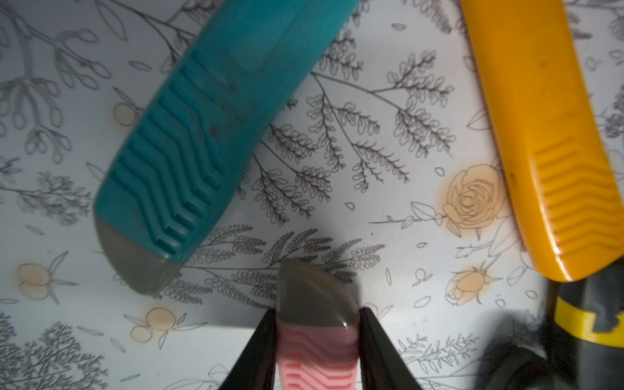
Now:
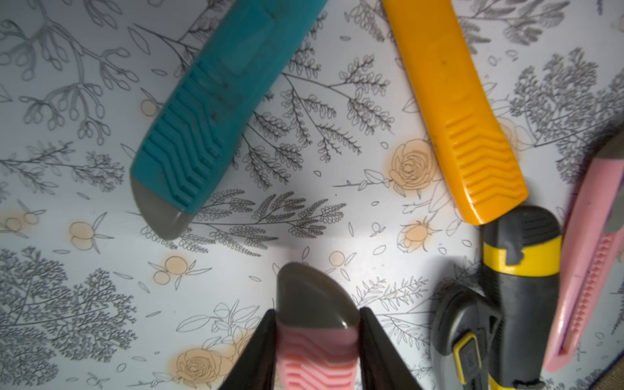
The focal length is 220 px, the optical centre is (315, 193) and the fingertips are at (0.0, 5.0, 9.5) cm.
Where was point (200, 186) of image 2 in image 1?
[193, 226]
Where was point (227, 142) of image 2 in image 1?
[232, 166]
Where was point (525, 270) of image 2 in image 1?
[617, 340]
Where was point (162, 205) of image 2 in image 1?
[139, 252]
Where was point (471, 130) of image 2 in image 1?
[570, 159]
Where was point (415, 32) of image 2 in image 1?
[505, 19]
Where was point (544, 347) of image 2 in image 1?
out of view
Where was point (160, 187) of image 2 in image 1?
[135, 228]
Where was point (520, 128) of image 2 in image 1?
[615, 153]
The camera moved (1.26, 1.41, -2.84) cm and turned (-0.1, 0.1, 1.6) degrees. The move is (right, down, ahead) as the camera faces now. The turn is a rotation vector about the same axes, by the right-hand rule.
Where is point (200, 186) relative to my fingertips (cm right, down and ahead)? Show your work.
Same point in image 1: (193, 226)
Lens distortion: small
With the camera's turn undone = (193, 226) rotated by (0.1, -0.1, -1.6) degrees = (193, 229)
Parallax in y = 229 − 186 = 43 px
Pixels from centre = 229 − 193 = 36 px
Depth = (focal length × move down − pixels from centre × move ahead) / parallax = (220 × 1.41 − 36 × (-2.84)) / 43 = (310.2 − (-102.24)) / 43 = 412.44 / 43 = 9.6 cm
Right of the camera = (x − centre x) × depth / focal length = (200 − 315) × 9.6 / 220 = -5.0 cm
Down from the camera = (y − centre y) × depth / focal length = (186 − 193) × 9.6 / 220 = -0.3 cm
Offset = (right, down, depth) − fingertips = (-5.0, -0.3, 9.6) − (0.0, 5.0, 9.5) = (-5.0, -5.3, 0.1) cm
If I closed now, would that point be between the fingertips? no
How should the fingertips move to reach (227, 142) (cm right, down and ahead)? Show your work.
Same point in image 1: (232, 166)
Lens distortion: small
With the camera's turn undone = (232, 166) rotated by (0.1, -0.1, -1.6) degrees = (231, 168)
Parallax in y = 168 − 142 = 26 px
Pixels from centre = 168 − 193 = -25 px
Depth = (focal length × move down − pixels from centre × move ahead) / parallax = (220 × 1.41 − (-25) × (-2.84)) / 26 = (310.2 − 71) / 26 = 239.2 / 26 = 9.2 cm
Right of the camera = (x − centre x) × depth / focal length = (227 − 315) × 9.2 / 220 = -3.7 cm
Down from the camera = (y − centre y) × depth / focal length = (142 − 193) × 9.2 / 220 = -2.1 cm
Offset = (right, down, depth) − fingertips = (-3.7, -2.1, 9.2) − (0.0, 5.0, 9.5) = (-3.7, -7.1, -0.3) cm
If I closed now, would that point be between the fingertips? no
